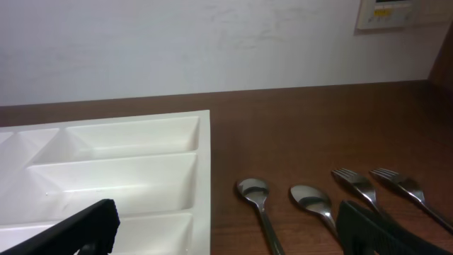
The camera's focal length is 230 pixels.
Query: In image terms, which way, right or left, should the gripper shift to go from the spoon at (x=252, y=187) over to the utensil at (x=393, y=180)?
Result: right
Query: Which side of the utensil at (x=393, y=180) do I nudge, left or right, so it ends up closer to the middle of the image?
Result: right
